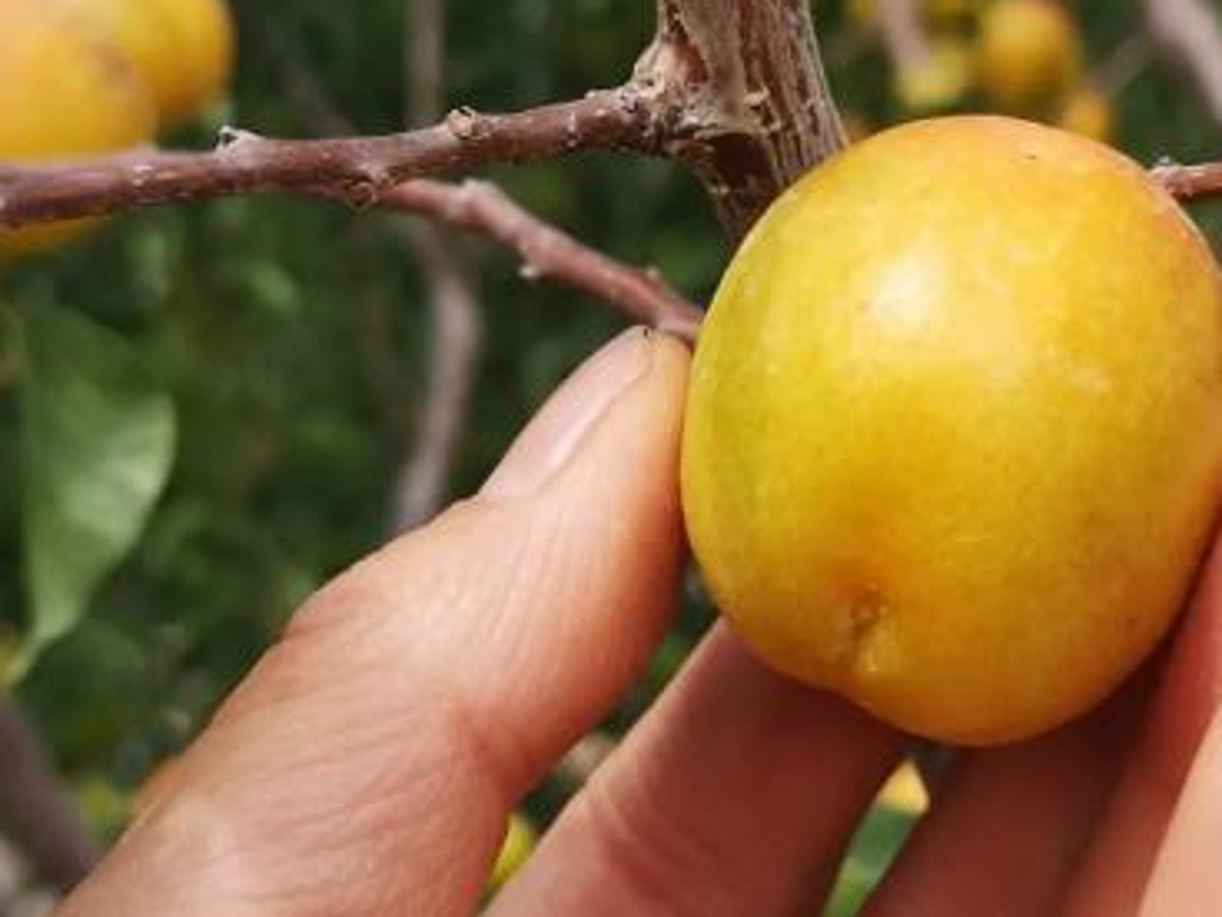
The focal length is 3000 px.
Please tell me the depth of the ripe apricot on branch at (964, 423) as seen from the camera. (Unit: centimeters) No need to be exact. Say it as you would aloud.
Twenty-two centimetres
